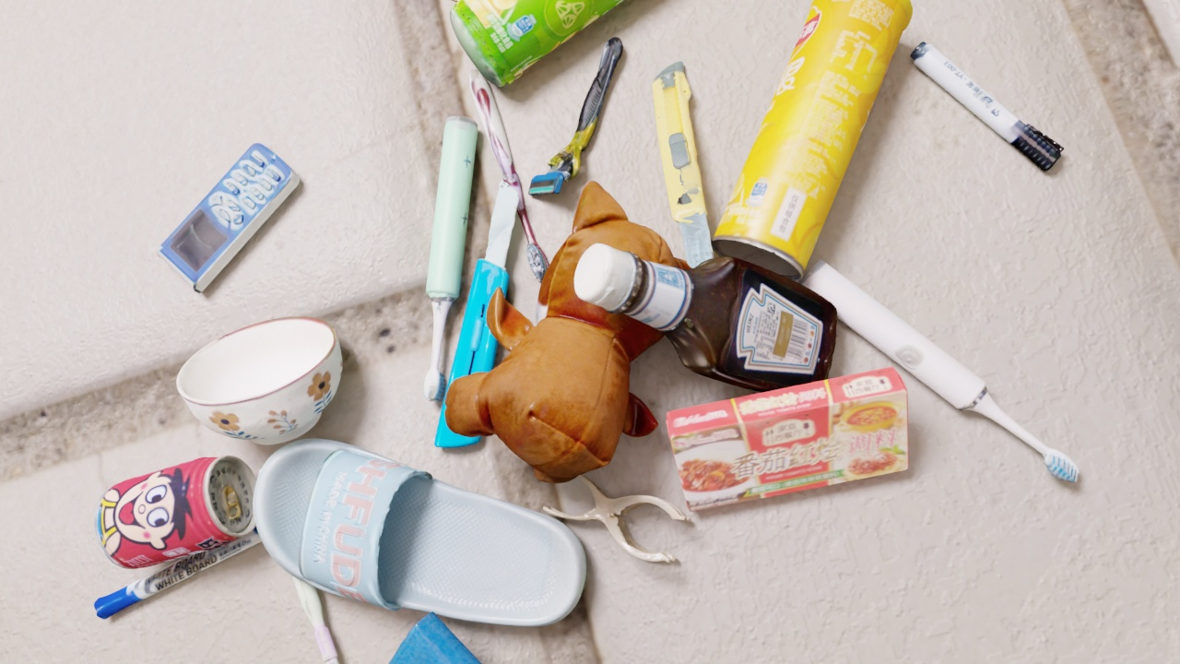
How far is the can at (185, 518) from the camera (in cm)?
61.5
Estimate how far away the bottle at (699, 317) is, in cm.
54.4
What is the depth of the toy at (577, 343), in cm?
57.9
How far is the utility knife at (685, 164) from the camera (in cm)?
62.1
